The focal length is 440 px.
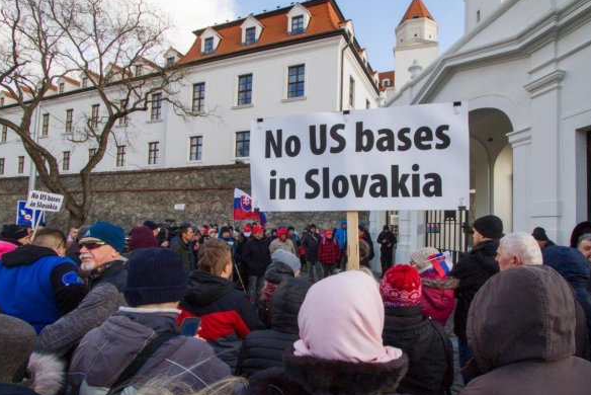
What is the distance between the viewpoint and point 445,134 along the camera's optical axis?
10.8ft

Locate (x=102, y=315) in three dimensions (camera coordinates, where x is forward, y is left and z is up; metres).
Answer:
(2.59, 1.14, -0.70)

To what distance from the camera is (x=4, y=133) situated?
1658 inches

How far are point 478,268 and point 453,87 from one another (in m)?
7.01

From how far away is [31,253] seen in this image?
288 centimetres

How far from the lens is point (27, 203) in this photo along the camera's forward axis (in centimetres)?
980

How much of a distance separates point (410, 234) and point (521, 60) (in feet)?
17.5

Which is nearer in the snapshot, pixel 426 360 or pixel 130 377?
pixel 130 377

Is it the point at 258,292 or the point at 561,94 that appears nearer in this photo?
the point at 561,94

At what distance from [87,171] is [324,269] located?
433 inches

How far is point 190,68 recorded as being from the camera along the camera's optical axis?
94.9 feet

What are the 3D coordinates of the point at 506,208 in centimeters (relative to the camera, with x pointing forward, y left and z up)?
(1212, -584, -29)

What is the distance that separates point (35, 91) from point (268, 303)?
19450 millimetres

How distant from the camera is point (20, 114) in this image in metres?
41.2

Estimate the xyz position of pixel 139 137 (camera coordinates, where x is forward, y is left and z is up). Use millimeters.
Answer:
(31213, 11182, 4308)

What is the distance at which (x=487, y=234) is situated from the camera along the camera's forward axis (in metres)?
3.99

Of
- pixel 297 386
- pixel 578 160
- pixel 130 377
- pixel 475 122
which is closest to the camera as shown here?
pixel 297 386

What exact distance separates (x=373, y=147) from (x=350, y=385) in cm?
233

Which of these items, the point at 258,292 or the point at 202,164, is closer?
the point at 258,292

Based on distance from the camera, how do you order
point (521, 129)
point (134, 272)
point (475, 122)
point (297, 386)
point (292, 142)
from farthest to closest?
point (475, 122)
point (521, 129)
point (292, 142)
point (134, 272)
point (297, 386)

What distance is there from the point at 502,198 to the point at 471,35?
16.2 ft

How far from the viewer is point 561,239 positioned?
263 inches

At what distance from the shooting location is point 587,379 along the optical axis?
1.50 m
